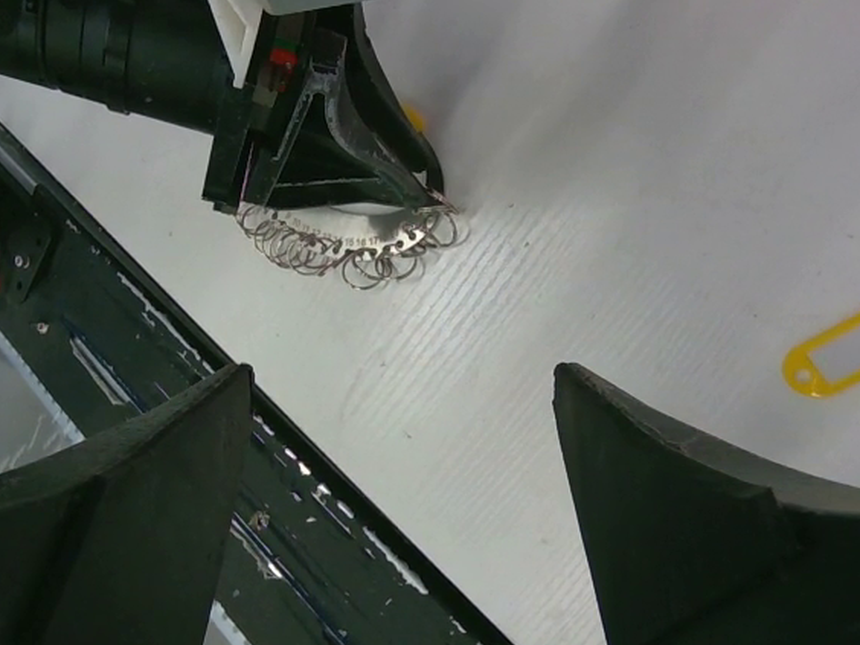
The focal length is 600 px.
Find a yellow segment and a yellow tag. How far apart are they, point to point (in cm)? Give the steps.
Yellow segment: pixel (801, 372), depth ≈ 23.6 cm
Yellow tag: pixel (853, 351), depth ≈ 22.9 cm
Gap in the image plane ≈ 1.8 cm
Depth gap = 23.6 - 22.9 = 0.7 cm
Total distance = √(gap in the image plane² + depth gap²) = √(1.8² + 0.7²) = 1.9 cm
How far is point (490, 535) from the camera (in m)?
0.294
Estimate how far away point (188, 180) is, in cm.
38.4
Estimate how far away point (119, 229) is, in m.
0.412
